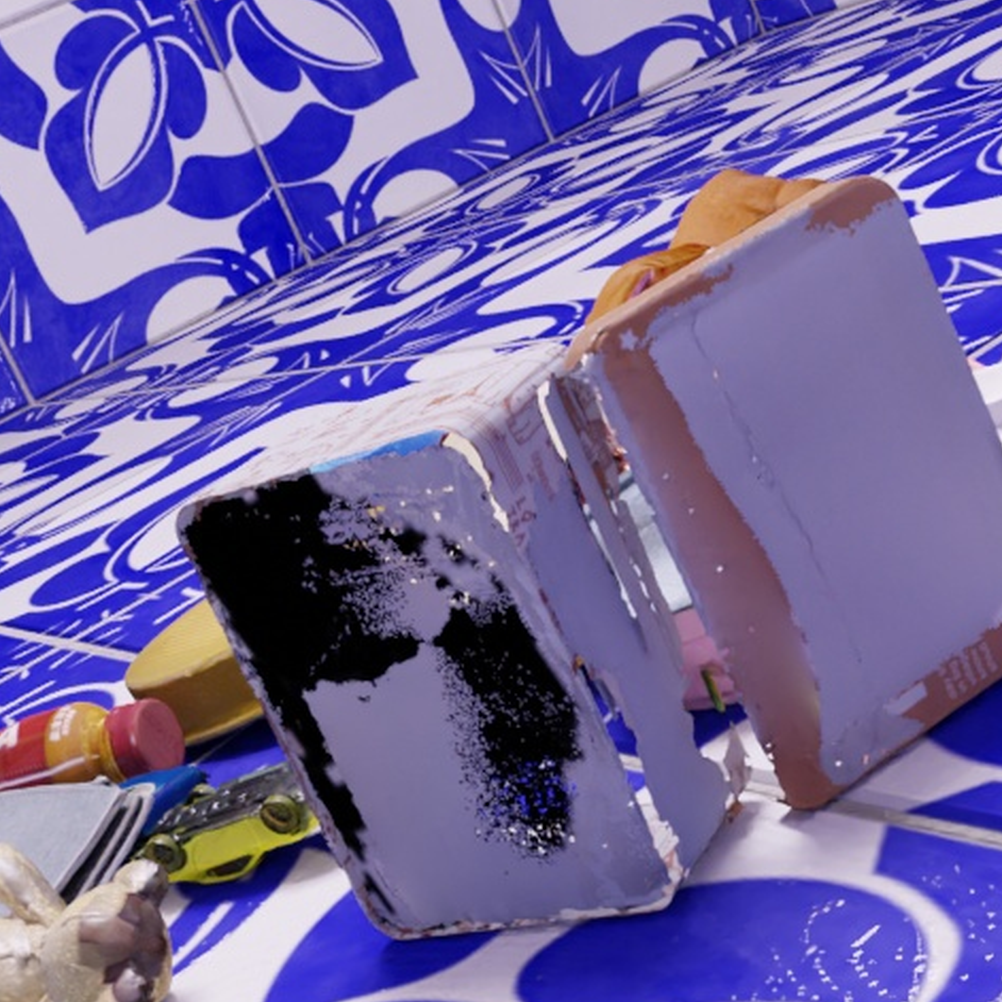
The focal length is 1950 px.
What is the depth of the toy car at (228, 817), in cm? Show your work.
Edges: (141, 858), (289, 767)
True size ≈ 7.1 cm
Size in the image = √((289 - 141)² + (858 - 767)²) = 174 px
Depth = focal length · true size / size in the image = 1950 · 7.1 / 174 = 79.6 cm
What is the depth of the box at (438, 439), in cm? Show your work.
Edges: (389, 443), (620, 713)
True size ≈ 15.0 cm
Size in the image = √((620 - 389)² + (713 - 443)²) = 355 px
Depth = focal length · true size / size in the image = 1950 · 15.0 / 355 = 82.4 cm
